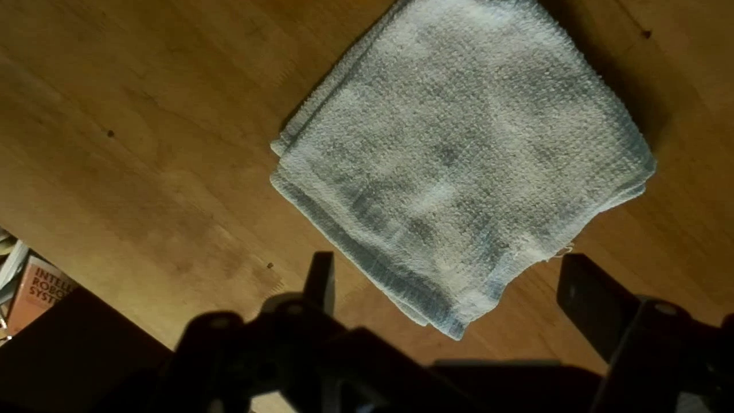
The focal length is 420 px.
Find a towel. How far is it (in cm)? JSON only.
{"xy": [460, 147], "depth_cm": 28.4}
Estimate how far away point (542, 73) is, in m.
0.255
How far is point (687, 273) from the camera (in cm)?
31.3
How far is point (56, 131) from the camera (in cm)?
33.4
